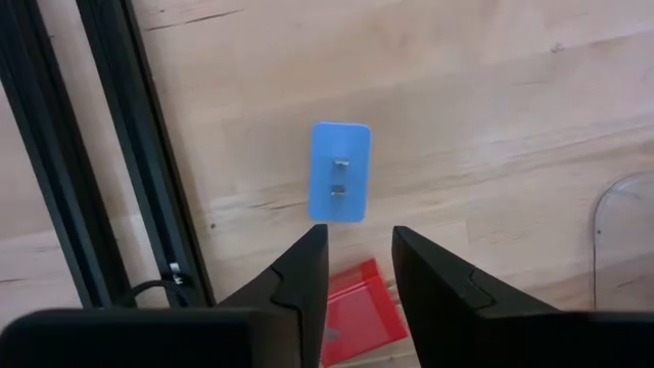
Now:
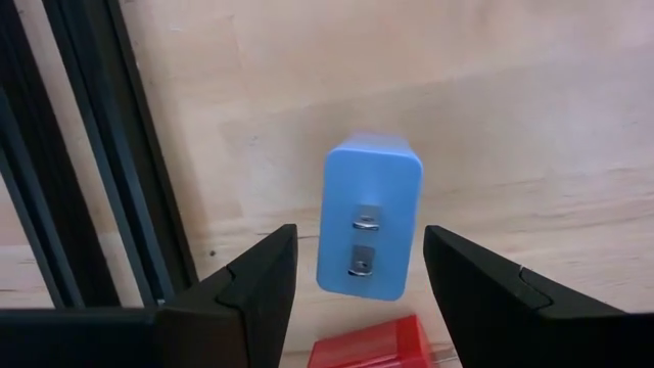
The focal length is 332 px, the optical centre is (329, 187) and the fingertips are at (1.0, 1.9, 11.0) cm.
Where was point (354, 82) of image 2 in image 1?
[318, 89]
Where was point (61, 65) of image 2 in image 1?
[96, 77]
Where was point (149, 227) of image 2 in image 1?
[167, 207]
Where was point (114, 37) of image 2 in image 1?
[138, 56]
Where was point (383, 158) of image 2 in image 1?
[347, 127]
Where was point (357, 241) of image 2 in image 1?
[334, 181]
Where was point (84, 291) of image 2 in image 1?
[104, 273]
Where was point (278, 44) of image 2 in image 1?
[264, 63]
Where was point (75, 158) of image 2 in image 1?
[92, 152]
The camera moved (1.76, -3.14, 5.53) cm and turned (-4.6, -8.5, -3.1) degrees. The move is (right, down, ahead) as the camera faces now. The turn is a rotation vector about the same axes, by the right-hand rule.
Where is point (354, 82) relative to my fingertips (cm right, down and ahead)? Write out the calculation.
Match in image 1: (318, 89)
Lens distortion: small
With the camera's turn undone = (318, 89) rotated by (4.6, 8.5, 3.1) degrees = (374, 59)
Shift in y = 59 − 82 = -23 px
Pixels from centre = 59 − 187 = -128 px
Depth = (focal length × move down − pixels from centre × move ahead) / shift = (332 × (-3.14) − (-128) × 5.53) / (-23) = (-1042.48 − (-707.84)) / (-23) = -334.64 / (-23) = 14.5 cm
Right of the camera = (x − centre x) × depth / focal length = (354 − 329) × 14.5 / 332 = 1.1 cm
Down from the camera = (y − centre y) × depth / focal length = (82 − 187) × 14.5 / 332 = -4.6 cm
Offset = (right, down, depth) − fingertips = (1.1, -4.6, 14.5) − (1.0, 1.9, 11.0) = (0.1, -6.5, 3.5) cm
Would the fingertips close on that exact spot? no
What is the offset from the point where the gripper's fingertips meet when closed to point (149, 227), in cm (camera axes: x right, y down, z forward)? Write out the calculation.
Match in image 1: (167, 207)
Lens distortion: small
With the camera's turn undone = (167, 207) rotated by (4.6, 8.5, 3.1) degrees = (224, 173)
Shift in x = 224 − 149 = 75 px
Pixels from centre = 224 − 329 = -105 px
Depth = (focal length × move right − pixels from centre × move ahead) / shift = (332 × 1.76 − (-105) × 5.53) / 75 = (584.32 − (-580.65)) / 75 = 1164.97 / 75 = 15.5 cm
Right of the camera = (x − centre x) × depth / focal length = (149 − 329) × 15.5 / 332 = -8.4 cm
Down from the camera = (y − centre y) × depth / focal length = (227 − 187) × 15.5 / 332 = 1.9 cm
Offset = (right, down, depth) − fingertips = (-8.4, 1.9, 15.5) − (1.0, 1.9, 11.0) = (-9.4, 0.0, 4.5) cm
Would the fingertips close on that exact spot? no
